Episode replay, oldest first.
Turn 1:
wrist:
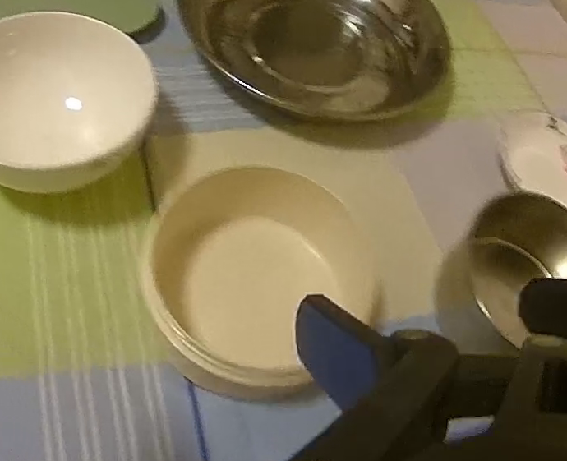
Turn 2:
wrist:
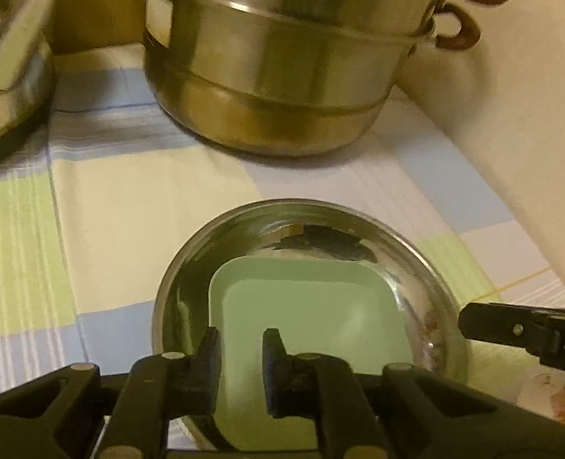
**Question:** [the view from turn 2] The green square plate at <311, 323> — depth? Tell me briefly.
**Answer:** It's 28.5 cm away.

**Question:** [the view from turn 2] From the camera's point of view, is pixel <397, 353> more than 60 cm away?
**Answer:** no

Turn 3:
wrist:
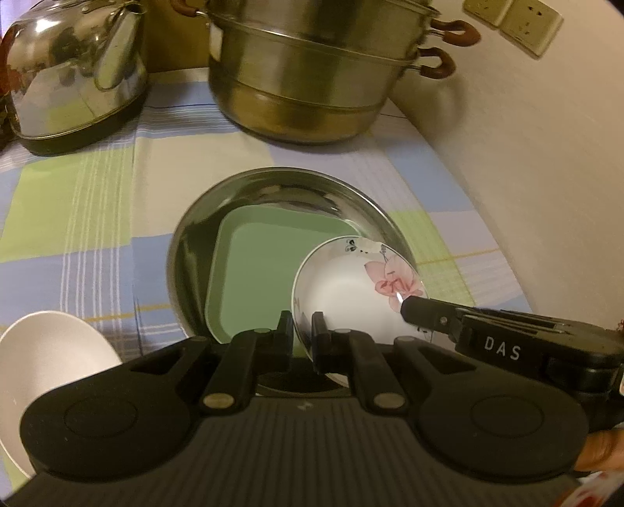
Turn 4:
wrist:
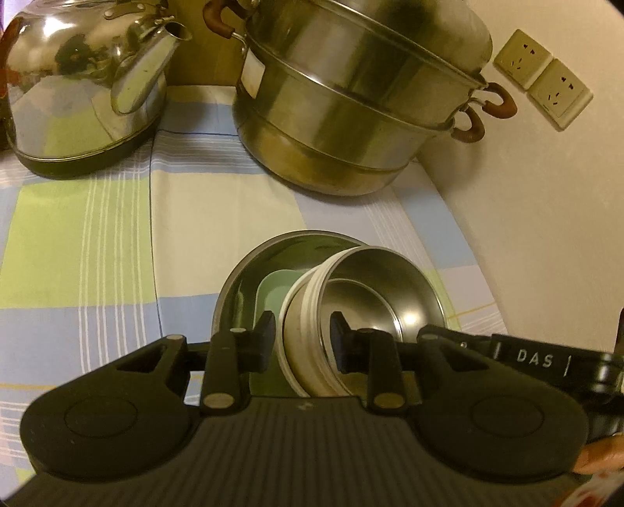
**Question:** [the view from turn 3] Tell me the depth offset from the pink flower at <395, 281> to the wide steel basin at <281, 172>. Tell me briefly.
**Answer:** The gap is 7.8 cm.

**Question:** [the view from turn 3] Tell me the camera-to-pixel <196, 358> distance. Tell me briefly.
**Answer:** 7.9 cm, roughly.

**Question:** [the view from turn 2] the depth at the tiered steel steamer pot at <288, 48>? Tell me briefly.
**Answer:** The depth is 28.9 cm.

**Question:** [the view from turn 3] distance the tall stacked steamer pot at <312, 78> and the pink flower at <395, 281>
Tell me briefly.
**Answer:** They're about 22.0 cm apart.

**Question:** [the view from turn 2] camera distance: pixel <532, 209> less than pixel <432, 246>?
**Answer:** no

